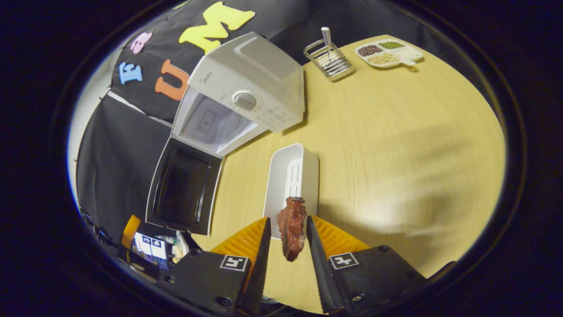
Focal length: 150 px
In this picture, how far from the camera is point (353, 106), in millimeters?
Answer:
256 mm
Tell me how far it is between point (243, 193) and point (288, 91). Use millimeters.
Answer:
311 mm
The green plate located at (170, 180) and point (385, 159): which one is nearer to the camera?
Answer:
no green plate in view
